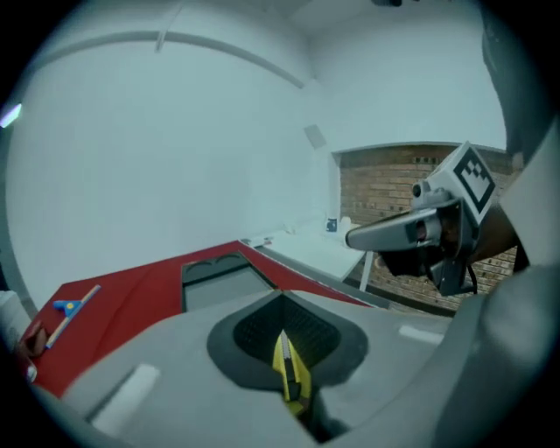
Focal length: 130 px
<question>depth from camera for point (352, 125)
(a) 27 centimetres (b) 63 centimetres (c) 41 centimetres (d) 96 centimetres</question>
<answer>d</answer>
<question>Work out how far point (221, 145) is from the camera's viewpoint.
(a) 68 centimetres (b) 44 centimetres (c) 106 centimetres</question>
<answer>a</answer>
<question>Estimate depth: point (212, 135).
(a) 19 centimetres (b) 43 centimetres (c) 29 centimetres (d) 63 centimetres</question>
<answer>d</answer>
<question>Which is the closer of the two, point (224, 136) or point (332, 223)?
(a) point (332, 223) (b) point (224, 136)</question>
<answer>b</answer>
<question>More than 20 centimetres between the camera and point (223, 282)?
(a) Yes (b) No</question>
<answer>a</answer>
<question>How much distance separates the camera from point (345, 195)?
(a) 134 centimetres (b) 259 centimetres (c) 499 centimetres</question>
<answer>a</answer>
<question>How distant is point (345, 195) from point (221, 145)?
(a) 125 centimetres (b) 84 centimetres</question>
<answer>a</answer>
